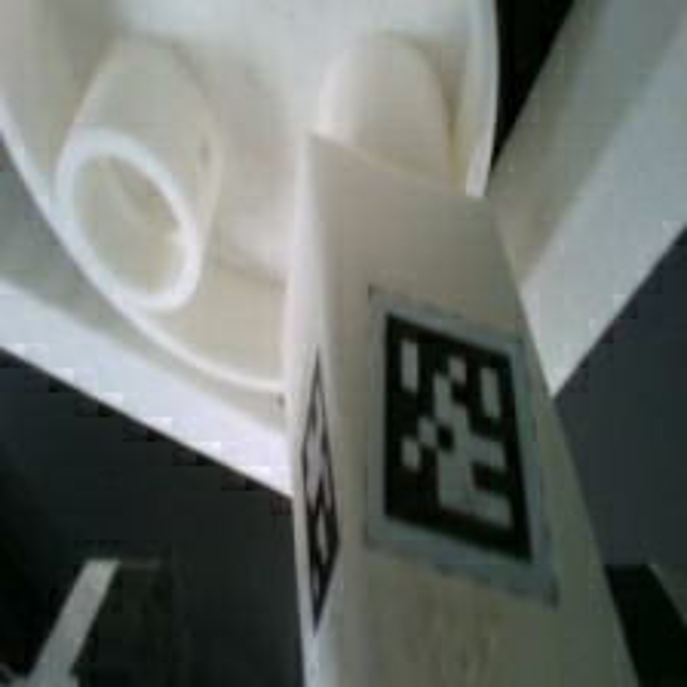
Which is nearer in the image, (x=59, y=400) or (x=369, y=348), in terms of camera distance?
(x=369, y=348)

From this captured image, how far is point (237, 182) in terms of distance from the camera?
0.421 feet

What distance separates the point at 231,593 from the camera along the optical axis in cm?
28.3

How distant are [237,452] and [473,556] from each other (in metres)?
0.103

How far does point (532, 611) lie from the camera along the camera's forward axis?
0.061 metres

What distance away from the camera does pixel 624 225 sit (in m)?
0.094

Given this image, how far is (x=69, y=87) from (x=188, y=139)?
0.092 ft

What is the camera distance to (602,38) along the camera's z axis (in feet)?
0.298

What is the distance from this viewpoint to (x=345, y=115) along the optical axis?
0.339 feet

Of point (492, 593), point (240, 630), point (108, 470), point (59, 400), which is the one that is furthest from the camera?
point (240, 630)

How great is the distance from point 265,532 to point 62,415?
0.315 ft

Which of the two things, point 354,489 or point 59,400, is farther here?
point 59,400

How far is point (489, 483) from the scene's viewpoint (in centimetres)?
6.7

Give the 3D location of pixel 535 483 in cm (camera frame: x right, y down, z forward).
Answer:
(2.6, 1.1, 6.8)

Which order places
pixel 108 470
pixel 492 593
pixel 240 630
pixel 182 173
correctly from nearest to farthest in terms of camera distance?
pixel 492 593 < pixel 182 173 < pixel 108 470 < pixel 240 630

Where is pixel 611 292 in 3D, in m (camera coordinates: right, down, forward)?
(0.055, -0.005, 0.102)

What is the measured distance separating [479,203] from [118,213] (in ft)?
0.290

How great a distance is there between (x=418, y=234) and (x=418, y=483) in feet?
0.090

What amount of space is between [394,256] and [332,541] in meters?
0.027

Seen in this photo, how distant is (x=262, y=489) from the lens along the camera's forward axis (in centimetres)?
22.3

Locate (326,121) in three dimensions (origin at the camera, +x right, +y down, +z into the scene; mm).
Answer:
(-5, -27, 109)

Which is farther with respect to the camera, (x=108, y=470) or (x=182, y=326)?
(x=108, y=470)

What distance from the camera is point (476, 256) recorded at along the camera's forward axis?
83 millimetres
